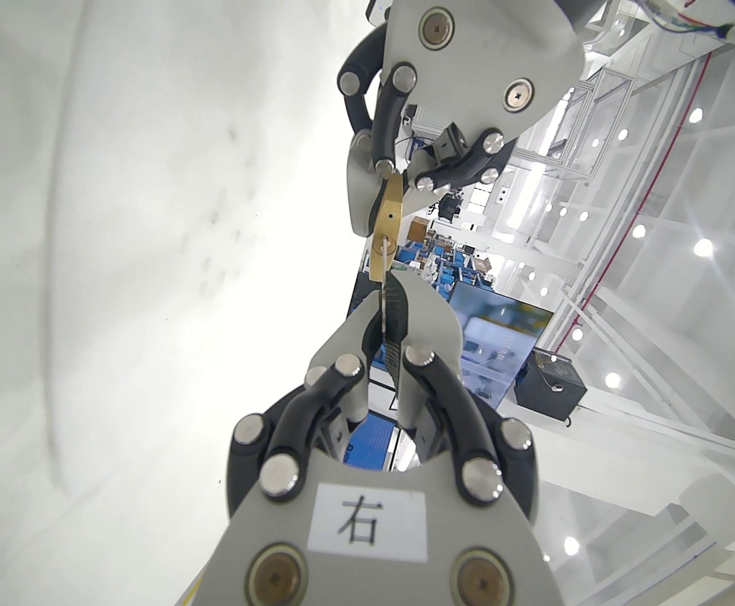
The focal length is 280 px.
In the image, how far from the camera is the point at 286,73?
0.575ft

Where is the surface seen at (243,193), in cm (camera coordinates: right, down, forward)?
(-8.6, -6.3, 18.0)

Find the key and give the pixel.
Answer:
(383, 307)

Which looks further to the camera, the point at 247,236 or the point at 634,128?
the point at 634,128

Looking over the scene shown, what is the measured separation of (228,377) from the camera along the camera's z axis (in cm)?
24.0

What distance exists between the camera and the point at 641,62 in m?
4.907

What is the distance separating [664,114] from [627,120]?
3.730 ft

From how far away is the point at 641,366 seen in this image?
148.13 inches

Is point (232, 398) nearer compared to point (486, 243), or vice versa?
point (232, 398)

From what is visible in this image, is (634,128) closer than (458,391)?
No

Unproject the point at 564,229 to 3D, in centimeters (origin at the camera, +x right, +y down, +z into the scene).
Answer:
(448.6, -135.9, 629.9)

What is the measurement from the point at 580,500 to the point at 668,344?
283.2 cm

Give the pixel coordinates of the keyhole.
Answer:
(386, 245)

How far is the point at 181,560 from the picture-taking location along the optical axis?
266mm

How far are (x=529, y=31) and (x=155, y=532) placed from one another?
41.0 centimetres

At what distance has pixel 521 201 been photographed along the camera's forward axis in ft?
21.445

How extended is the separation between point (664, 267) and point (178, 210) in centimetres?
600.4

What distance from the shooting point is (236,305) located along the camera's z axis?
215 millimetres

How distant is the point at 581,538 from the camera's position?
3802 mm
